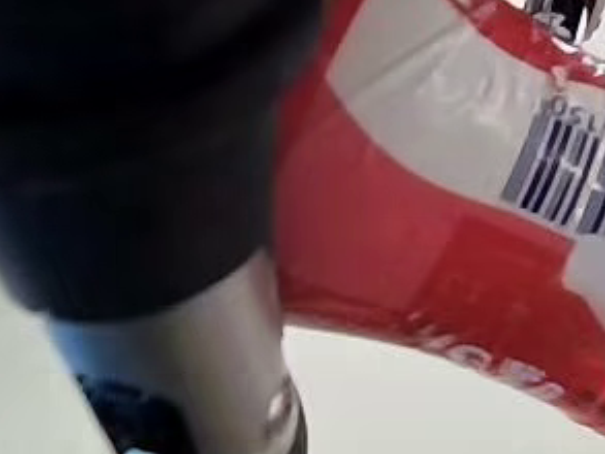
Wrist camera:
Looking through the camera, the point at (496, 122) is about 3.3 inches away.
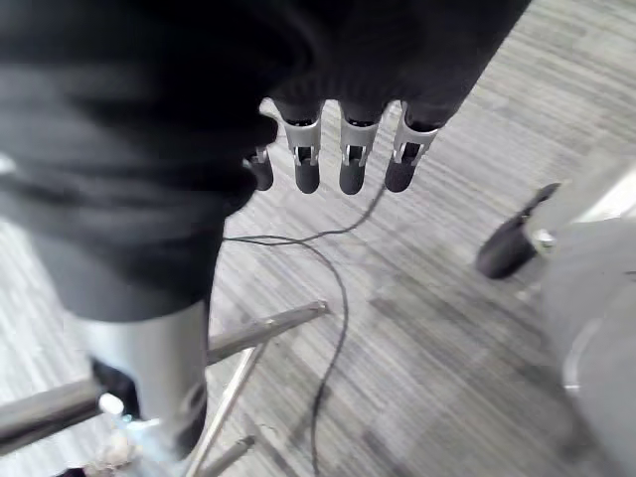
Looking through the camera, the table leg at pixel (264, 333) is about 17.6 inches away.
